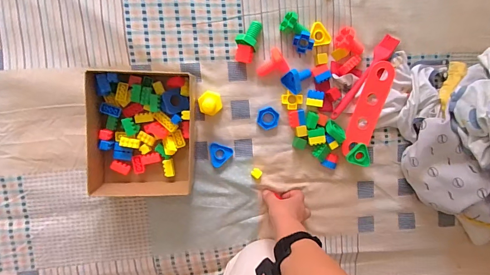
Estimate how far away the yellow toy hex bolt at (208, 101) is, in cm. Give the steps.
Endpoints: (209, 90), (209, 116)
Actual span ~ 4.7 cm
Span in pixels = 116 - 90 = 26 px
Focal length ~ 310 px
Depth = focal length * actual span / span in pixels = 310 * 4.7 / 26 = 56.0 cm
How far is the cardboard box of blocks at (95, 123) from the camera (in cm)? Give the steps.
Endpoints: (138, 71), (138, 196)
Actual span ~ 22.6 cm
Span in pixels = 196 - 71 = 125 px
Depth = focal length * actual span / span in pixels = 310 * 22.6 / 125 = 56.0 cm
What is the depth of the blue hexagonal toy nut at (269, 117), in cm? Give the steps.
Endpoints: (267, 106), (267, 130)
Actual span ~ 4.7 cm
Span in pixels = 130 - 106 = 24 px
Depth = focal length * actual span / span in pixels = 310 * 4.7 / 24 = 60.7 cm
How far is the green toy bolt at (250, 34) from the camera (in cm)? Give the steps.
Endpoints: (253, 20), (245, 45)
Actual span ~ 4.9 cm
Span in pixels = sqrt((253 - 245)**2 + (45 - 20)**2) = 26 px
Depth = focal length * actual span / span in pixels = 310 * 4.9 / 26 = 58.4 cm
